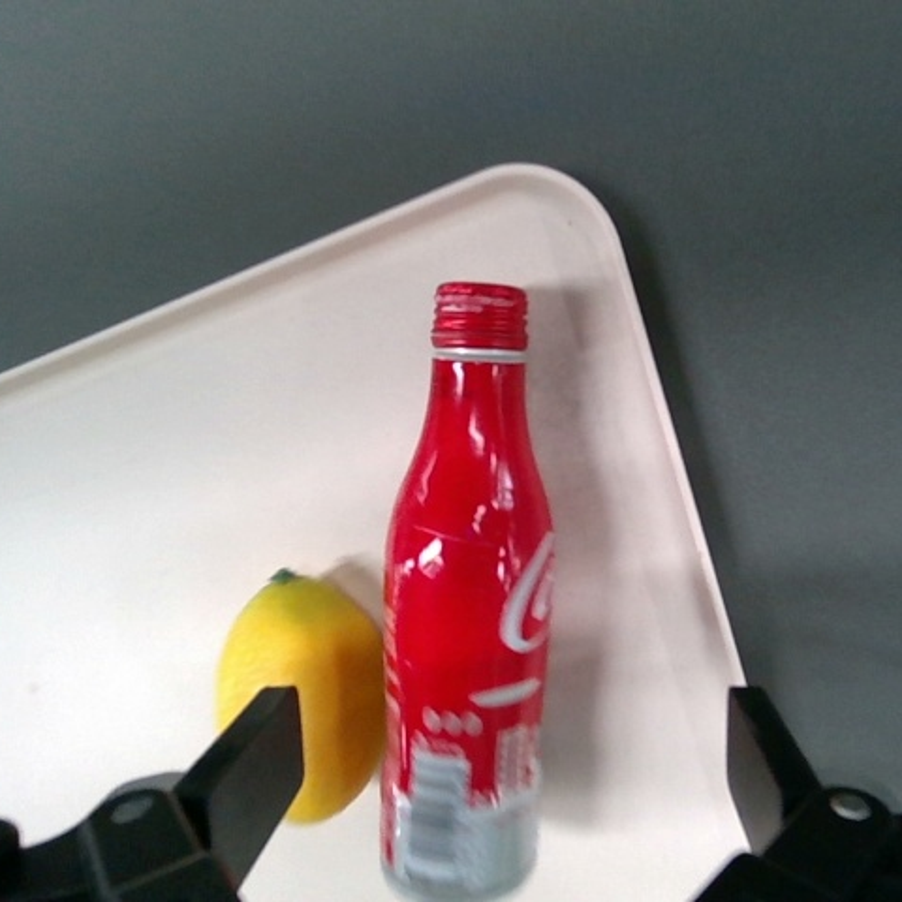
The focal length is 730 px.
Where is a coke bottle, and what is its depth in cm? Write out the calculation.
Pixel: (468, 619)
Edge pixels: (383, 587), (550, 597)
Apparent size = √((550 - 383)² + (597 - 587)²) = 167 px
True size ≈ 4.6 cm
Distance from the camera = focal length · true size / apparent size = 730 · 4.6 / 167 = 20.1 cm
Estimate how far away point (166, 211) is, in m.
0.258
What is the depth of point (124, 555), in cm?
28.0
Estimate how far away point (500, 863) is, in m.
0.205
